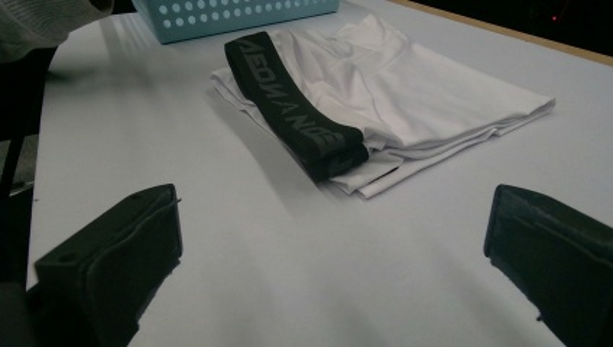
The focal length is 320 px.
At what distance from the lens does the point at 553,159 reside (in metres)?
0.208

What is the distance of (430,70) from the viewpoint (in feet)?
1.019

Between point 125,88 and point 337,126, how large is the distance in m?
0.226

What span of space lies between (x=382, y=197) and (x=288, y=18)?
1.141 ft

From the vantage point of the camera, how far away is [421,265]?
0.494ft

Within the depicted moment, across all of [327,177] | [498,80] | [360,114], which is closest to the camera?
[327,177]

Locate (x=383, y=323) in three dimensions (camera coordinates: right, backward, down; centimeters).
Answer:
(3.2, -13.0, 6.2)

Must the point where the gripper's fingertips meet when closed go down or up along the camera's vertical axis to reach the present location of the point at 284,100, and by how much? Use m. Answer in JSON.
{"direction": "up", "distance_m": 0.056}

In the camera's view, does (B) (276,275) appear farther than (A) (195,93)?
No

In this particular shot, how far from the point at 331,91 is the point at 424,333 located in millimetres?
184

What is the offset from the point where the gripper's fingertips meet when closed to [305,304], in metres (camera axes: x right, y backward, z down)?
(-0.009, -0.025, 0.051)

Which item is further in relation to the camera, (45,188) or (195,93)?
(195,93)

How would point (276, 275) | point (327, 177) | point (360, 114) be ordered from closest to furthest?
1. point (276, 275)
2. point (327, 177)
3. point (360, 114)

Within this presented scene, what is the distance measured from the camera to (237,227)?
6.75 inches

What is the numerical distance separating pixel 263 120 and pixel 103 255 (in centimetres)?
19.5

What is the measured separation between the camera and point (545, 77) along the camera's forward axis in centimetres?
30.3

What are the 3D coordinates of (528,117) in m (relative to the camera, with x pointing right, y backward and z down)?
(0.175, -0.246, -0.044)

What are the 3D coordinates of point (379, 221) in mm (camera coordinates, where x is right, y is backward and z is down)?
(40, -172, 27)

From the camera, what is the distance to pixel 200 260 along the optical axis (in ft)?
0.511

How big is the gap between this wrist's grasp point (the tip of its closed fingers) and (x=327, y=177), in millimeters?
77

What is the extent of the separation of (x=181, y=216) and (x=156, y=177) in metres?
0.043

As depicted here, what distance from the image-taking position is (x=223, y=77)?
0.894 ft

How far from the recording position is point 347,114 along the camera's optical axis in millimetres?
232

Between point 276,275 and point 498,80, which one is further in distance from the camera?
point 498,80

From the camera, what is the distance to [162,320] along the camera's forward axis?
0.134 metres

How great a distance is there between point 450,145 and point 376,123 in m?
0.056

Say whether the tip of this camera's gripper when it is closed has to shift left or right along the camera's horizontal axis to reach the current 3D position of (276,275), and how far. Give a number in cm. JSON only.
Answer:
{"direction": "left", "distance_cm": 2.3}
